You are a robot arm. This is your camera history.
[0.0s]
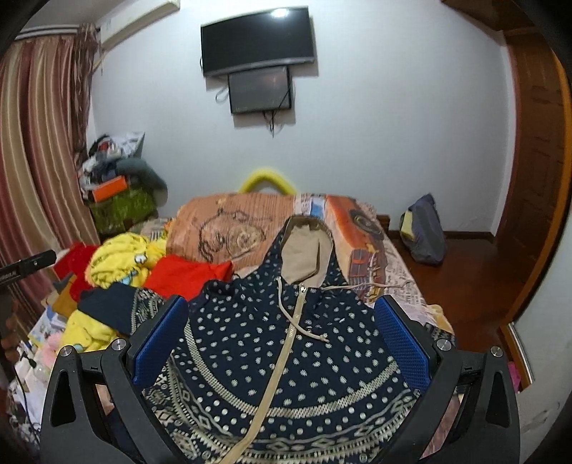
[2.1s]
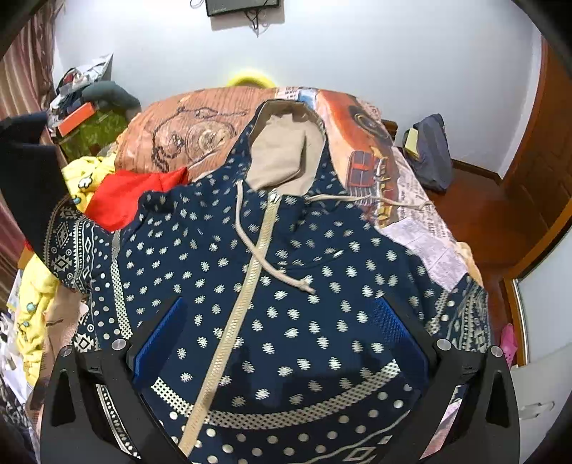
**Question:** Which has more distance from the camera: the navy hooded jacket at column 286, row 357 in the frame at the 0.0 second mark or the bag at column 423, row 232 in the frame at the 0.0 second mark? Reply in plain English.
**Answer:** Looking at the bag at column 423, row 232 in the frame at the 0.0 second mark and the navy hooded jacket at column 286, row 357 in the frame at the 0.0 second mark, the one further back is the bag.

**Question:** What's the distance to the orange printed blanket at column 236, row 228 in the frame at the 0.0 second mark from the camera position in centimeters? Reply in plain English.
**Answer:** Measured from the camera, the orange printed blanket at column 236, row 228 in the frame at the 0.0 second mark is 71.7 cm away.

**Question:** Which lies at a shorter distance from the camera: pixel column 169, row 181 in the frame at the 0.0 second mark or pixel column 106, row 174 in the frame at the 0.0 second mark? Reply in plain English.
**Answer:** For pixel column 169, row 181 in the frame at the 0.0 second mark versus pixel column 106, row 174 in the frame at the 0.0 second mark, closer to the camera is pixel column 106, row 174 in the frame at the 0.0 second mark.

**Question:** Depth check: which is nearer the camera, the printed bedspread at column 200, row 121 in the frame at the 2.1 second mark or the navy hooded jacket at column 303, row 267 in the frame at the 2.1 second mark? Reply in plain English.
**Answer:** In the comparison between the printed bedspread at column 200, row 121 in the frame at the 2.1 second mark and the navy hooded jacket at column 303, row 267 in the frame at the 2.1 second mark, the closer to the camera is the navy hooded jacket.

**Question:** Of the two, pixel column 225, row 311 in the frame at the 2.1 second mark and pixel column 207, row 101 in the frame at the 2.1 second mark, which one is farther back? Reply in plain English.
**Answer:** Between pixel column 225, row 311 in the frame at the 2.1 second mark and pixel column 207, row 101 in the frame at the 2.1 second mark, the one lying at greater depth is pixel column 207, row 101 in the frame at the 2.1 second mark.

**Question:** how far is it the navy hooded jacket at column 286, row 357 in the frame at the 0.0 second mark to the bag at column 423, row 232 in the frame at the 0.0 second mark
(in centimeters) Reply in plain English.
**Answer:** The bag at column 423, row 232 in the frame at the 0.0 second mark lies at a distance from the navy hooded jacket at column 286, row 357 in the frame at the 0.0 second mark of about 133.7 cm.

